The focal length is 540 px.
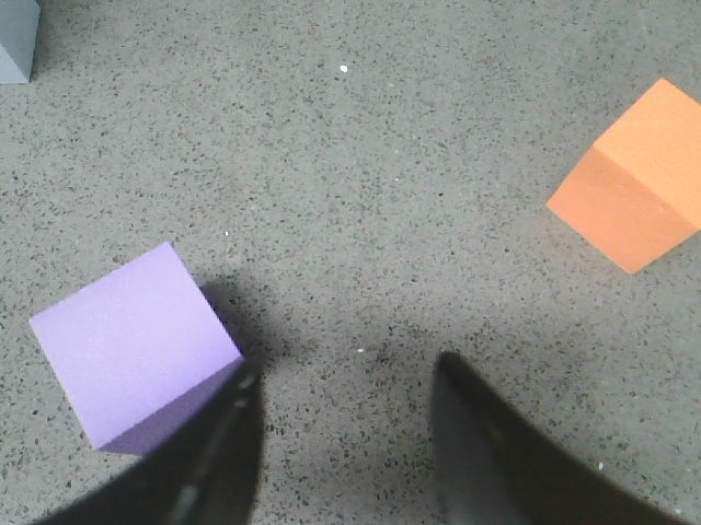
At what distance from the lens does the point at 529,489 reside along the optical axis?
0.224 feet

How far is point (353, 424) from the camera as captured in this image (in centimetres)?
26.1

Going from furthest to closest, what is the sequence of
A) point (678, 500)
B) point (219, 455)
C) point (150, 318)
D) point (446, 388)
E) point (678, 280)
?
1. point (678, 280)
2. point (678, 500)
3. point (150, 318)
4. point (446, 388)
5. point (219, 455)

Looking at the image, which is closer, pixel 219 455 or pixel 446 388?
pixel 219 455

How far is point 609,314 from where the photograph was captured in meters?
0.288

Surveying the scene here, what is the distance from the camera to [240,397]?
0.096 meters

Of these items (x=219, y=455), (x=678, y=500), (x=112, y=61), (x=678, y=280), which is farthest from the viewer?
(x=112, y=61)

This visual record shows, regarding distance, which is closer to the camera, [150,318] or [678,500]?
[150,318]

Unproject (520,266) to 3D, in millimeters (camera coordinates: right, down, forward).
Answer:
(95, 9, 296)

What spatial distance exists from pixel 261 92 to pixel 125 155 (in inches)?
3.48

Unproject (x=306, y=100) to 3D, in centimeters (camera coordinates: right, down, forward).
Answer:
(-2.5, -9.2, 33.1)

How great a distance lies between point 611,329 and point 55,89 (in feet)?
1.132

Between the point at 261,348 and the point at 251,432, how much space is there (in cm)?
17.6

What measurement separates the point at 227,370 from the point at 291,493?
0.075 metres

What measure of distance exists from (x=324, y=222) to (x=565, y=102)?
0.566 ft

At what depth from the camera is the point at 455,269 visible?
294mm

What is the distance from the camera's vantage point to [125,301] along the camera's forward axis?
0.714 feet

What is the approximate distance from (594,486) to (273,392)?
0.211 meters

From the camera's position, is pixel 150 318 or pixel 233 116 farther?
pixel 233 116

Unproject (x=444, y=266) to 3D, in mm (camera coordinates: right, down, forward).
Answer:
(53, 9, 294)

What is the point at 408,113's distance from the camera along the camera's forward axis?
33.1cm

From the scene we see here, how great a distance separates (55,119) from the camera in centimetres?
31.8

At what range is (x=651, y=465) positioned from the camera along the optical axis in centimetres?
26.1
